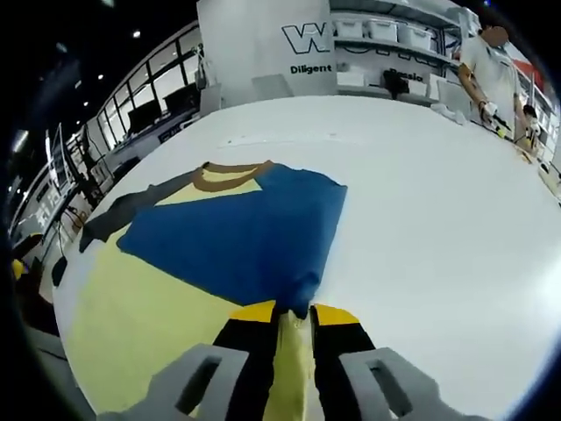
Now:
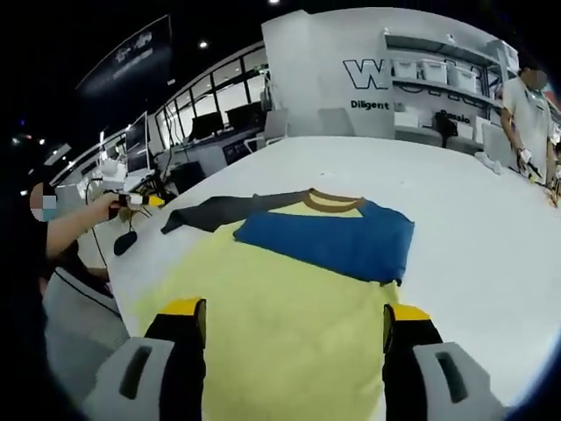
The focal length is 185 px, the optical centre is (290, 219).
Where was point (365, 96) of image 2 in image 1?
[305, 61]
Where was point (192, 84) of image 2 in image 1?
[129, 77]
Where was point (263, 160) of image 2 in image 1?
[180, 142]
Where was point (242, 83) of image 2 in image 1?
[178, 66]
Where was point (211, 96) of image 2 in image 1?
[149, 85]
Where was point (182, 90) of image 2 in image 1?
[120, 85]
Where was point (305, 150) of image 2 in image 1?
[225, 120]
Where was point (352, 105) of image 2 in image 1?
[292, 71]
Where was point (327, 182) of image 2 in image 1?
[232, 151]
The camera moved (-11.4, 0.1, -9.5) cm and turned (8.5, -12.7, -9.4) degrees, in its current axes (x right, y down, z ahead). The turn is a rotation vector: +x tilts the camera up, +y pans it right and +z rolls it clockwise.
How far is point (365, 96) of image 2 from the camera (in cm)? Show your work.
In image 1: (305, 61)
Lens distortion: too large to triangulate
Depth by eye ≈ 195.3 cm
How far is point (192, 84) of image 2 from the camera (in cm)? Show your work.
In image 1: (129, 77)
Lens distortion: too large to triangulate
Depth by eye ≈ 340.0 cm
